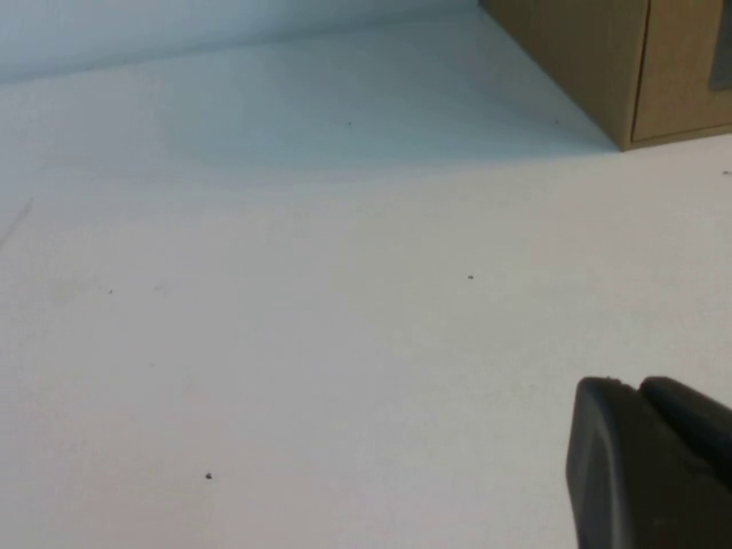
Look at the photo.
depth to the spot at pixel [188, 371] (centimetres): 33.8
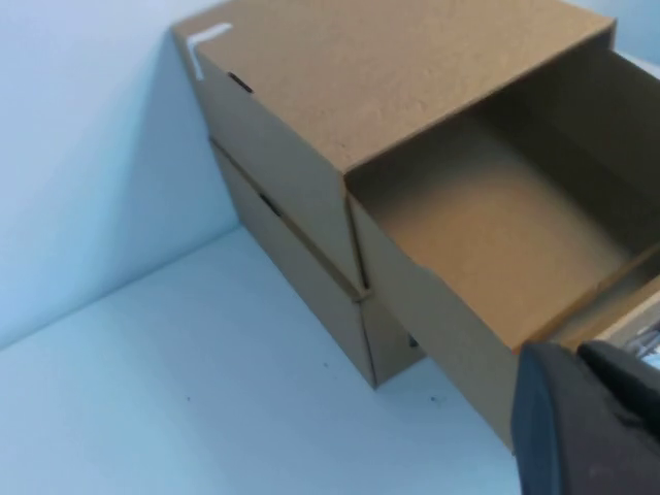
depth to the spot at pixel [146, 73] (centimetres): 64.9
